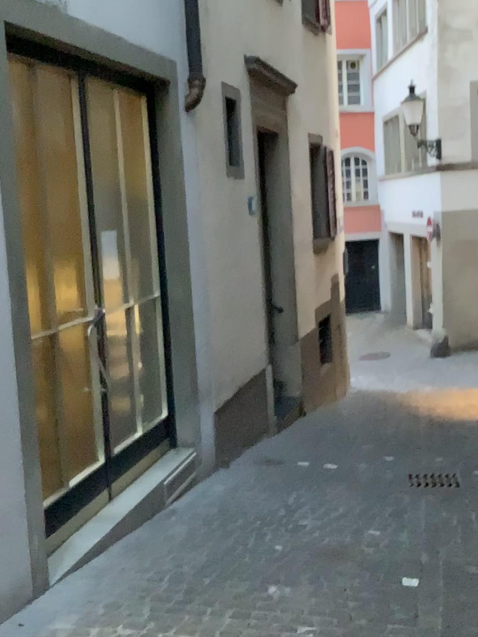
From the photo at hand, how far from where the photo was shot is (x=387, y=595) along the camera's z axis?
12.2ft

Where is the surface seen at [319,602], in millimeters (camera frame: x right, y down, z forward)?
(349, 1232, 3625)

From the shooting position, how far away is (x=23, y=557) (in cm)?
362

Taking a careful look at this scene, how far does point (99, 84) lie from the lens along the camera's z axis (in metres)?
4.73

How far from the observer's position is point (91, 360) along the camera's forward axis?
4671 millimetres

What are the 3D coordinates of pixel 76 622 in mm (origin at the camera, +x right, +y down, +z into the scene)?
(-661, 1234, 3434)

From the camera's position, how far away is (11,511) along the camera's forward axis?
11.6 ft

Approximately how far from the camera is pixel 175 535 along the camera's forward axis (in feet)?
14.9

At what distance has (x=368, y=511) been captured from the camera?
16.2 feet

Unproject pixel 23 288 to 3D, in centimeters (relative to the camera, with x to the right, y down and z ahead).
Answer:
(-103, -14, 391)

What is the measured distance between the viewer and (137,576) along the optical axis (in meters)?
3.92

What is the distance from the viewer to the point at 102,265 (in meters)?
4.77
